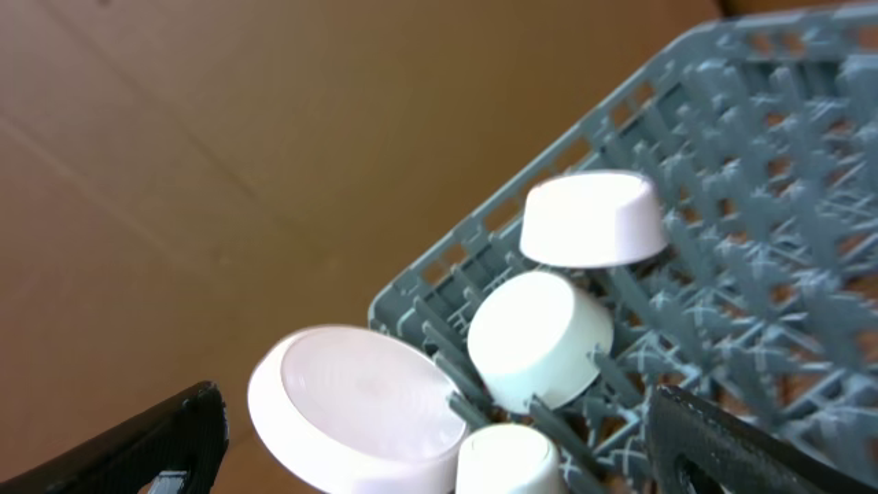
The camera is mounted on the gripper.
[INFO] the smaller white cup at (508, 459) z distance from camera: 24.7 centimeters
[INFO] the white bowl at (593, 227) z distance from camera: 32.8 centimeters
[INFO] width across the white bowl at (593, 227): 10.3 centimeters
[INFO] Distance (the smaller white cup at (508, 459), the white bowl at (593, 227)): 17.3 centimeters
